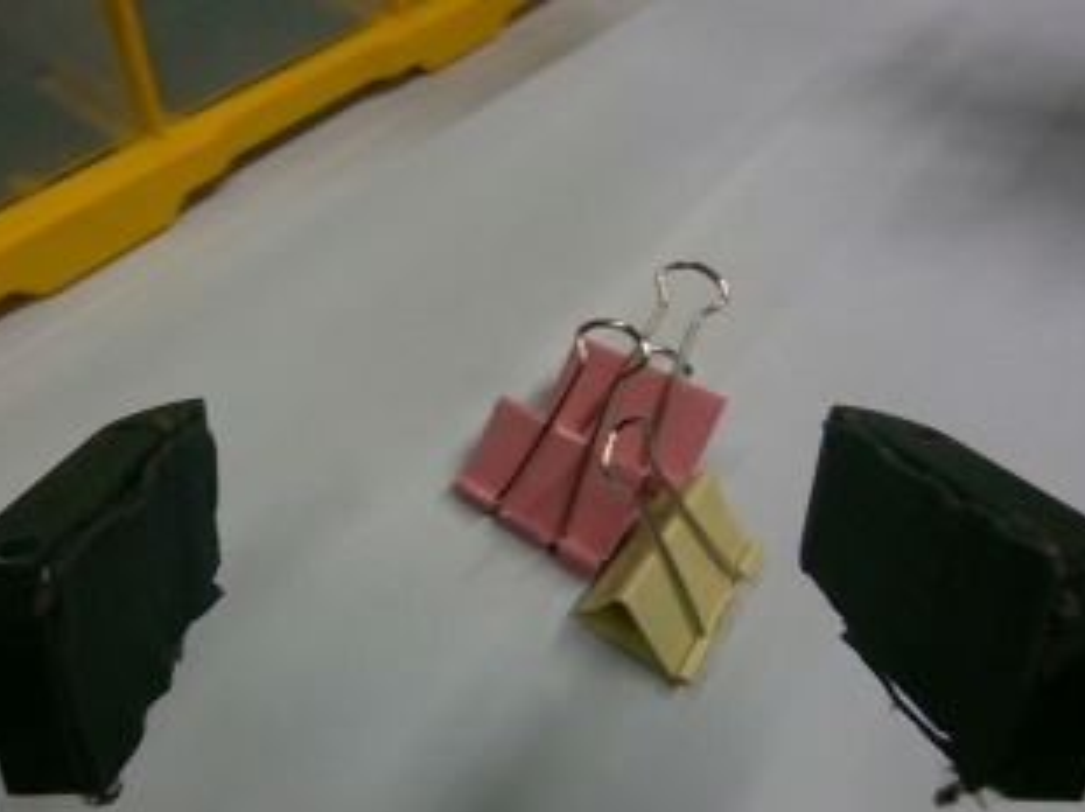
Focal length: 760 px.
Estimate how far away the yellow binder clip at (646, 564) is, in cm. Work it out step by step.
True size ~ 4.4 cm
Endpoints: (605, 636), (699, 472)
Apparent size = sqrt((699 - 605)**2 + (636 - 472)**2) = 189 px
Depth = focal length * true size / apparent size = 760 * 4.4 / 189 = 17.7 cm
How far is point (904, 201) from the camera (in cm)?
29.0
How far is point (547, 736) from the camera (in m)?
0.163
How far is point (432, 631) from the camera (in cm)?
17.6
